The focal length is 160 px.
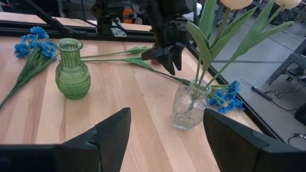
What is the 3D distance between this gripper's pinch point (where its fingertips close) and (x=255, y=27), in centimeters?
23.5

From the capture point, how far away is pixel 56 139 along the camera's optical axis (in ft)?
0.947

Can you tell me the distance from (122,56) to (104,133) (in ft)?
1.660

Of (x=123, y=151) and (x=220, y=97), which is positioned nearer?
(x=123, y=151)

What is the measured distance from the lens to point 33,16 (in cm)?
59.8

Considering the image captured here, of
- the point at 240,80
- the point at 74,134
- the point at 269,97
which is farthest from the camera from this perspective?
the point at 240,80

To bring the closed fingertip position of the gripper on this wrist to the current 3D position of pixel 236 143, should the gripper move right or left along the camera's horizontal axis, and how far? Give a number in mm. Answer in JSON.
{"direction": "right", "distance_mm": 28}

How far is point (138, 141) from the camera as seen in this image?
325mm

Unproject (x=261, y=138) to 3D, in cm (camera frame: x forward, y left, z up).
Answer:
(6.5, -4.6, -2.2)

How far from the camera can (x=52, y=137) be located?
290 mm

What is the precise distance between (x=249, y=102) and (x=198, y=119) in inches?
80.82

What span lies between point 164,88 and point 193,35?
289 mm

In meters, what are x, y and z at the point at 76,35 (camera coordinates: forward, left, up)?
(0.549, 0.277, 0.185)

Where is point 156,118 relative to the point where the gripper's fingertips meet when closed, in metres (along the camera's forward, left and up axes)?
(0.270, 0.002, -0.060)

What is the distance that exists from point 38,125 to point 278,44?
5550mm

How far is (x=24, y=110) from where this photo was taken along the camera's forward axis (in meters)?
0.317

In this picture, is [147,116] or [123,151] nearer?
[123,151]

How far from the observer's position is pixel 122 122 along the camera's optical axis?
0.269ft

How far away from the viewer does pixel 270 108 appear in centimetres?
200.9

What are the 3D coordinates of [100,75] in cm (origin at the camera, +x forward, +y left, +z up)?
(44.8, 15.4, 3.2)

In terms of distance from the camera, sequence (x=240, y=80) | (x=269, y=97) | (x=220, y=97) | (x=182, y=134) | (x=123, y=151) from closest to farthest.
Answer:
(x=123, y=151) < (x=182, y=134) < (x=220, y=97) < (x=269, y=97) < (x=240, y=80)

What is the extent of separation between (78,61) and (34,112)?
0.464 ft

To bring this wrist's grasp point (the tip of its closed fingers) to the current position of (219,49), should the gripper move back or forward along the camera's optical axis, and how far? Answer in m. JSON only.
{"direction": "forward", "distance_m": 0.095}

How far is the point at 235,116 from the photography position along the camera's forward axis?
448mm

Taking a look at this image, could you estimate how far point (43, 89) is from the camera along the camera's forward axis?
1.200 feet

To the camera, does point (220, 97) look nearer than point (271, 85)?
Yes

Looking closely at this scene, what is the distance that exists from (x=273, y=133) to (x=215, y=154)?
0.438 m
